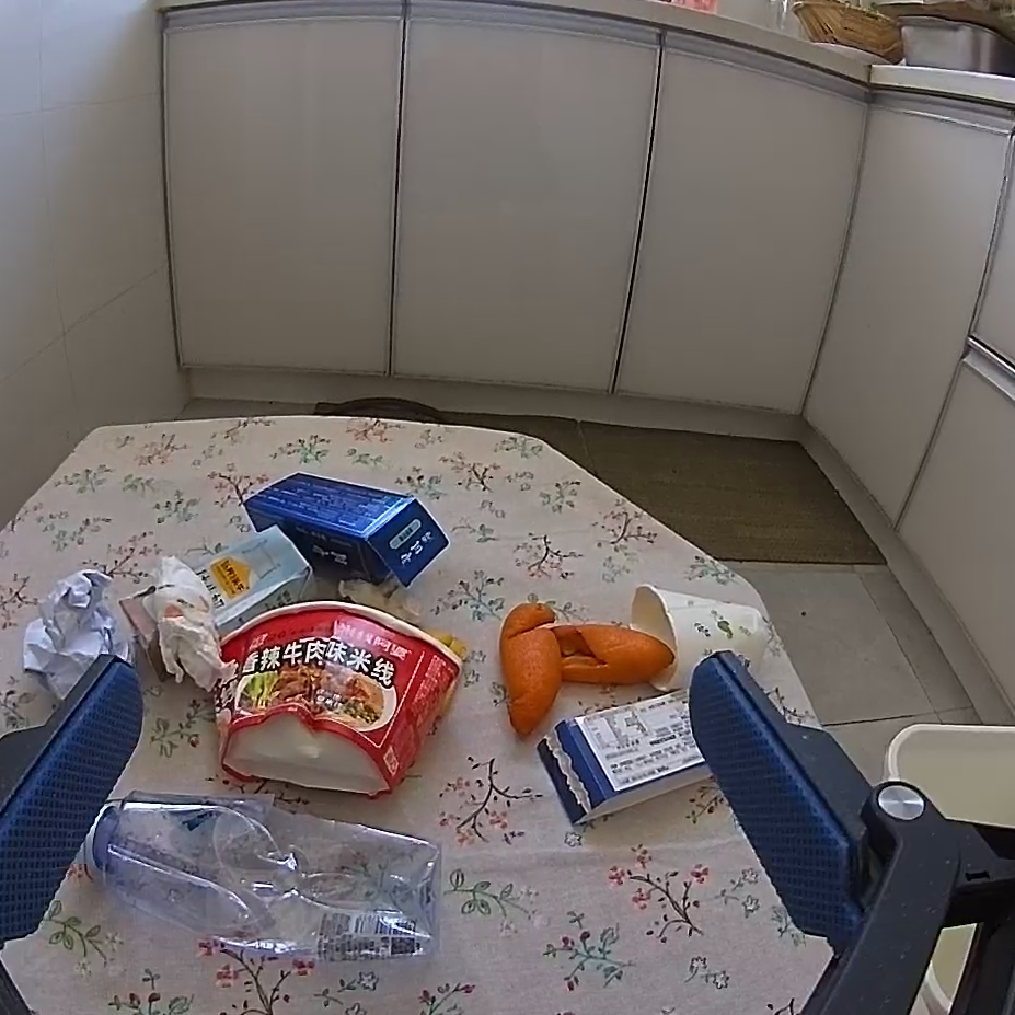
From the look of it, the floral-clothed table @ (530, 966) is 0.245 metres from the camera.
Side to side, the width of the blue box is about 0.064 metres.
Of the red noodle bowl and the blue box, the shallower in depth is the red noodle bowl.
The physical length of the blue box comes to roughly 0.141 metres.
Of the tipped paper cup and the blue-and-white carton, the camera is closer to the blue-and-white carton.
